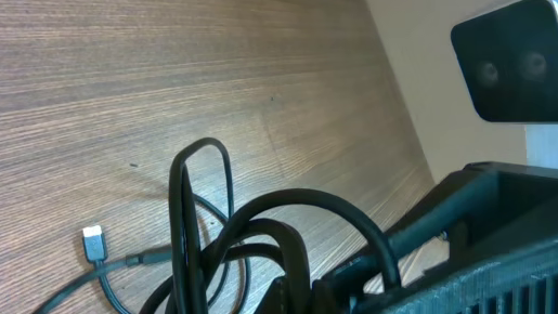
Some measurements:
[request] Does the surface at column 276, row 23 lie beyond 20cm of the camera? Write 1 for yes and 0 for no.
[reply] 1
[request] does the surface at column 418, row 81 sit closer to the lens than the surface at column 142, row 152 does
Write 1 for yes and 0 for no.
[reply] 0
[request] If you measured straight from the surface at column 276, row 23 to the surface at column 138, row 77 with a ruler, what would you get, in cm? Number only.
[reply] 25.6
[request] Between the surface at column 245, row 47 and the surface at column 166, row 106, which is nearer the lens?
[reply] surface at column 166, row 106
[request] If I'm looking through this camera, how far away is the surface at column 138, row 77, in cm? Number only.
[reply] 35.4
